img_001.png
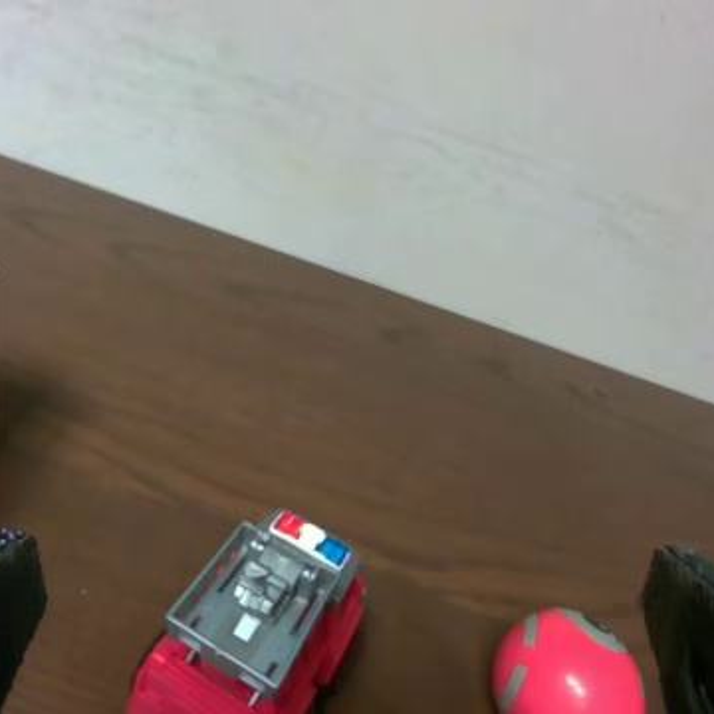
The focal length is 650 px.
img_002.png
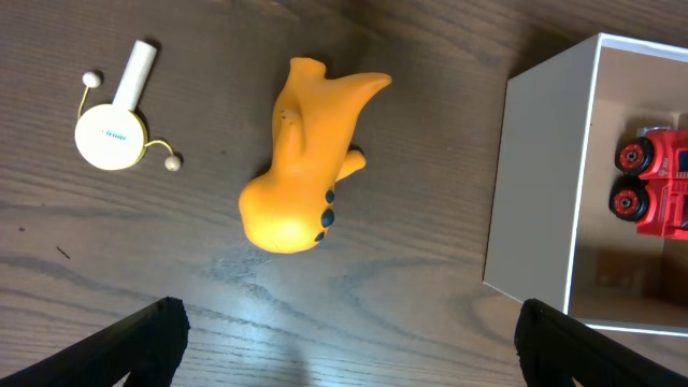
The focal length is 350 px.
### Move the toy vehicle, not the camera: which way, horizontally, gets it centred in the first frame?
Right

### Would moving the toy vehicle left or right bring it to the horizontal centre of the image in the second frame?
Left

